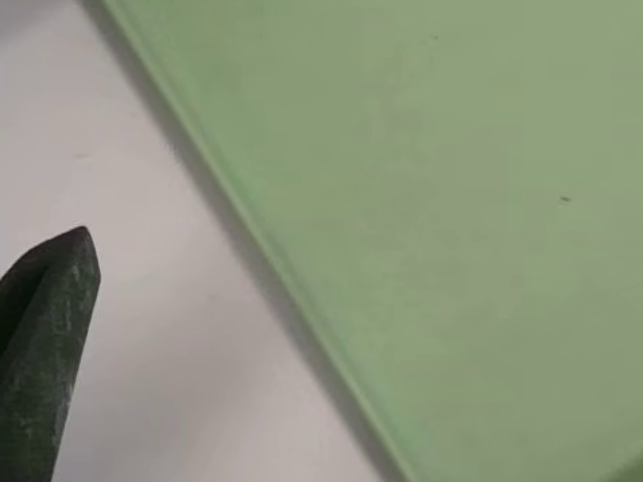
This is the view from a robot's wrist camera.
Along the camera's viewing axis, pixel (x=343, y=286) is 26.8 cm out.
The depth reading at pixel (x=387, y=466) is 26.5 cm.
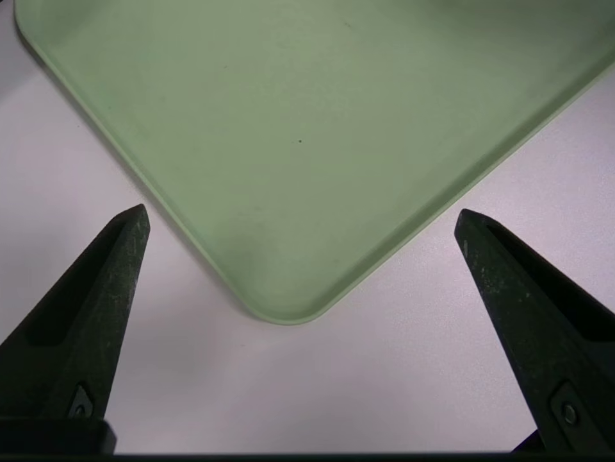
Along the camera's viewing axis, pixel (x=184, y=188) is 24.6 cm out.
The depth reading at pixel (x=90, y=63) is 24.3 cm.
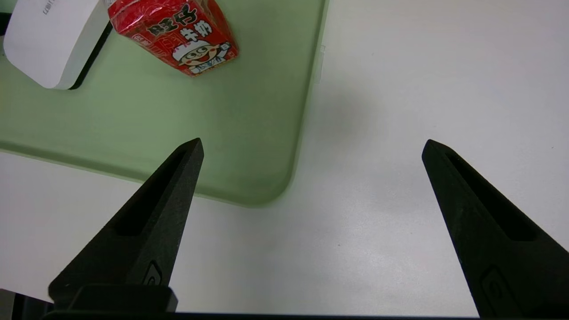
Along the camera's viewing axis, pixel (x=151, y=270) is 7.3 cm out.
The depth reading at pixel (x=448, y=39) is 21.9 cm.
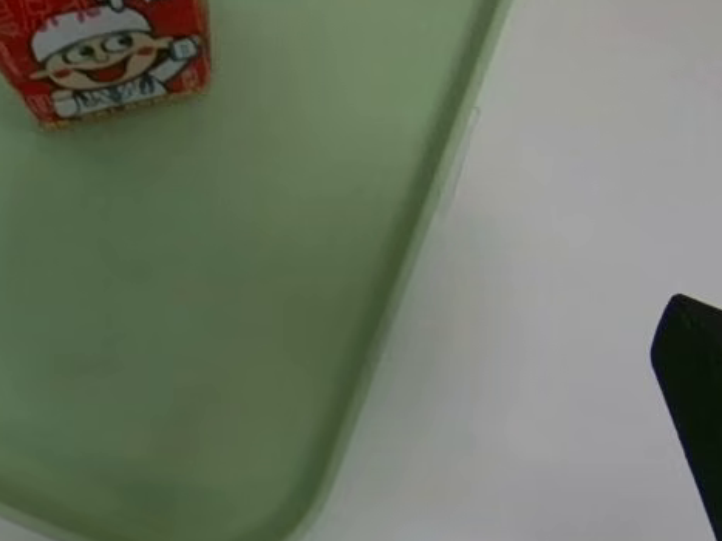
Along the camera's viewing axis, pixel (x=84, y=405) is 24.6 cm out.
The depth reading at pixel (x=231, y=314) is 25.4 cm.
